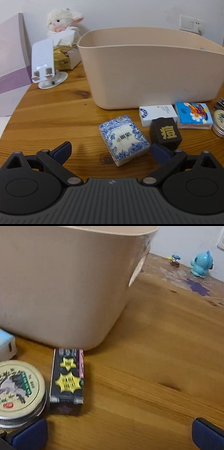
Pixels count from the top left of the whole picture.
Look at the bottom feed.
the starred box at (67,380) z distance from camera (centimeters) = 16.3
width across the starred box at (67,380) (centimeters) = 2.4
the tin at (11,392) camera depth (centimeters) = 14.5
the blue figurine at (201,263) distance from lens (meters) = 0.489
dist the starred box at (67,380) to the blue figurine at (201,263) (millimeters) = 481
